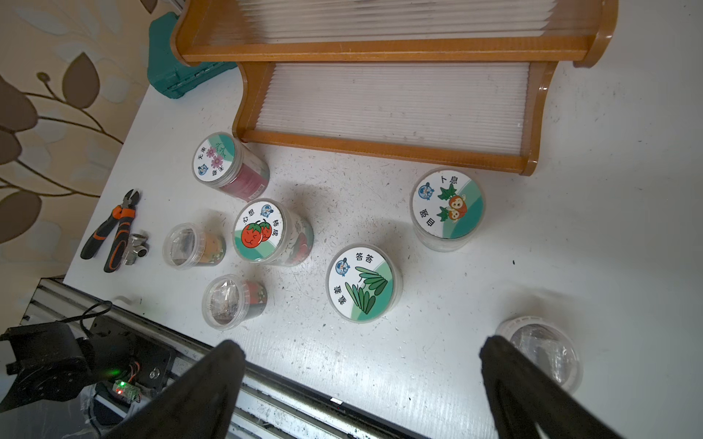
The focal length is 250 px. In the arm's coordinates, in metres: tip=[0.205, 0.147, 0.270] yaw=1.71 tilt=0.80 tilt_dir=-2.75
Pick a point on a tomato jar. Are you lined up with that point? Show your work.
Tomato jar: pixel (258, 232)
Going straight down, the gripper lands at: (406, 313)
Error right in the picture ≈ -0.186 m
Error up in the picture ≈ 0.096 m
Picture right, in the arm's axes = (cos(yaw), sin(yaw)) = (cos(1.71), sin(1.71)) = (-0.139, 0.990)
Picture up, in the arm's axes = (-sin(yaw), cos(yaw)) = (-0.990, -0.139)
Move = error right · picture right + error up · picture up = -0.186 · (-0.139, 0.990) + 0.096 · (-0.990, -0.139) = (-0.069, -0.197) m
New position = tip + move = (0.205, 0.147) + (-0.069, -0.197) = (0.136, -0.050) m
Distance to move = √((-0.069)² + (-0.197)²) = 0.209 m
Lined up (within 0.02 m)? 0.209 ≥ 0.02, so no
